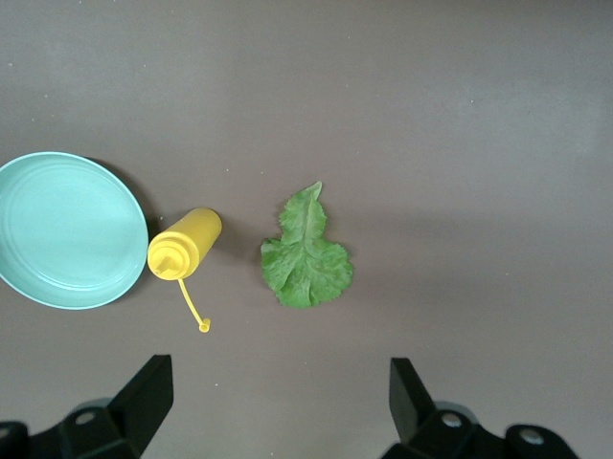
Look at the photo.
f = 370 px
Input: Is my end effector aligned on the leaf at column 307, row 270 inside 1.5 centimeters?
Output: Nope
Input: What about the mint-green plate at column 73, row 229, within 20 centimeters of the jaw tips?
Output: Nope
Input: What left-right shift would put the TCP in line with the yellow squeeze bottle at column 179, row 248?
Output: Left 10.4 centimeters
Input: Compute the up-down displacement of the yellow squeeze bottle at column 179, row 248 from the gripper's pointing axis in the end effector's frame.
Output: Up 2.5 centimeters
Input: How far ahead of your fingertips is the yellow squeeze bottle at column 179, row 248, counting only the way the gripper faces?
Output: 17.4 centimeters
Input: How far forward, along the gripper's axis, is the leaf at column 307, row 270 from the tips of the jaws?
Output: 32.8 centimeters
